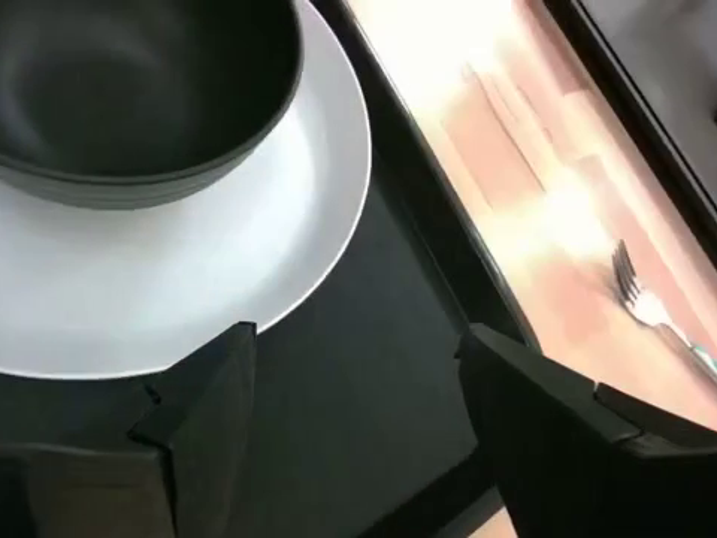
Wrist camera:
Which direction, right or left, gets the tray at (341, 435) over to the plate at (103, 284)?
Answer: left
For moving the tray at (341, 435) to the plate at (103, 284), state the direction in the image: up or down.
Answer: up
Assess: does a 4 centimeters forward motion of the gripper leave the fingertips short of the plate at (103, 284)? Reply YES or NO.
Answer: YES.
